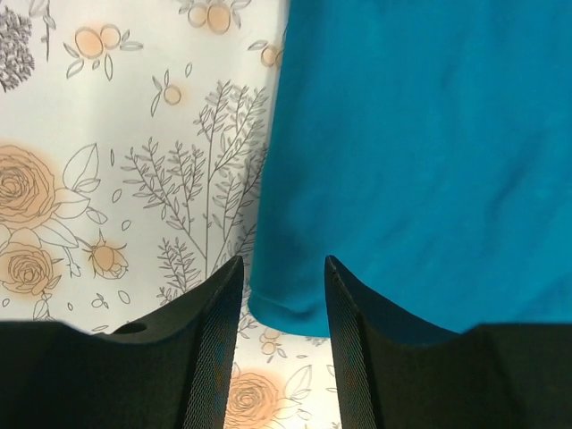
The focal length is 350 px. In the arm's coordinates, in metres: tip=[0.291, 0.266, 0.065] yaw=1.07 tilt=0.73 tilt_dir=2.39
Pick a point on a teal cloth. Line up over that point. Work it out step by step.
Teal cloth: at (417, 167)
Where the gripper would land: (271, 246)
Offset right in the picture: about 0.079 m
Offset up in the picture: about 0.039 m
Picture right, in the arm's axes = (cos(yaw), sin(yaw)) = (cos(1.07), sin(1.07)) = (0.480, 0.877)
Picture up, in the arm's axes = (-sin(yaw), cos(yaw)) = (-0.877, 0.480)
Move = offset right * picture right + offset up * picture up = 0.079 * (0.480, 0.877) + 0.039 * (-0.877, 0.480) = (0.004, 0.088) m
Target = tip + move = (0.291, 0.266) + (0.004, 0.088) = (0.295, 0.354) m
Length of the move = sqrt(0.004^2 + 0.088^2) = 0.088 m
Lined up before the move (within 0.02 m)? 0.088 >= 0.02, so no
